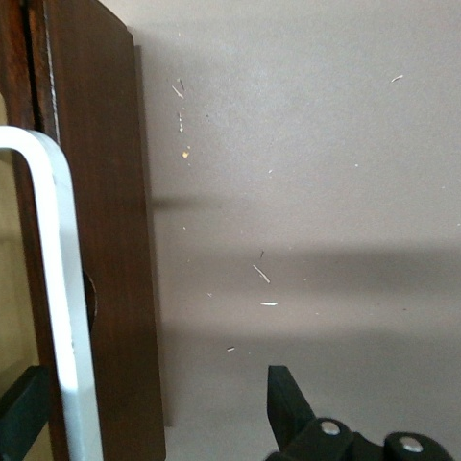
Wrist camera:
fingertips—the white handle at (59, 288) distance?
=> 6.5 cm.
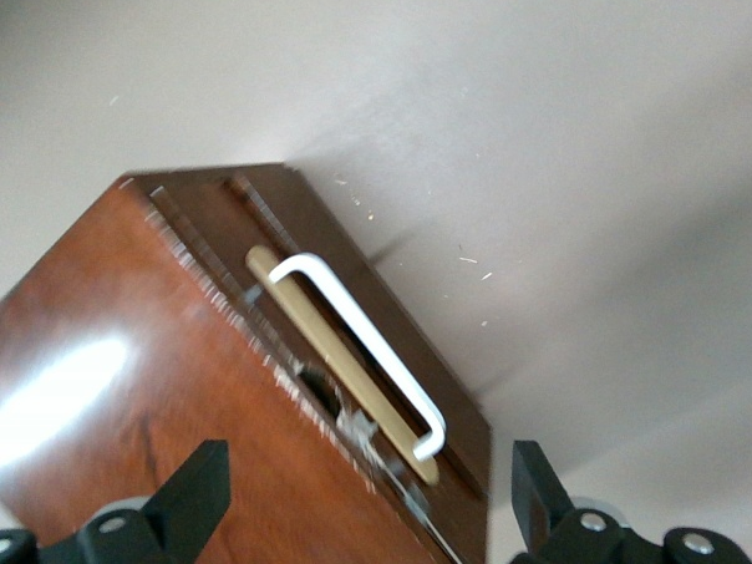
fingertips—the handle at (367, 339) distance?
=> 15.2 cm.
